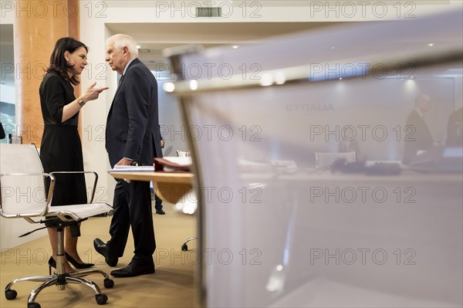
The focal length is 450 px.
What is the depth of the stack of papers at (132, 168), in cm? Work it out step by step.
Opposite edges: (111, 168), (154, 168)
Actual span ~ 16.8 cm
Span in the image = 154 - 111 = 43 px
Distance from the camera = focal length * actual span / span in the image = 450 * 16.8 / 43 = 175.8 cm
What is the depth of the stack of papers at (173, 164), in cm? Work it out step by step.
Opposite edges: (154, 164), (191, 164)
Actual span ~ 13.1 cm
Span in the image = 191 - 154 = 37 px
Distance from the camera = focal length * actual span / span in the image = 450 * 13.1 / 37 = 159.3 cm
